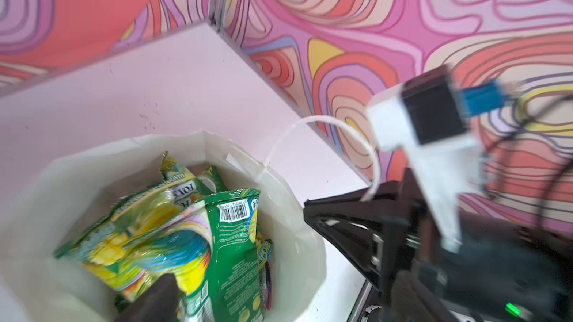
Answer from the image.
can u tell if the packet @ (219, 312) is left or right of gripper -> Left
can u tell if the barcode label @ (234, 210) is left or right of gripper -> Left
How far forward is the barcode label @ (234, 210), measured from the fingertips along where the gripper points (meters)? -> 0.134m
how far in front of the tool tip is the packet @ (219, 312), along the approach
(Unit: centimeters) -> 7.7cm
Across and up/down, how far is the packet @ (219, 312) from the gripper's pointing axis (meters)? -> Left by 0.055m / down by 0.137m
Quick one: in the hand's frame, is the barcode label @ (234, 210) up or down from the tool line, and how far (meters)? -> Down by 0.074m
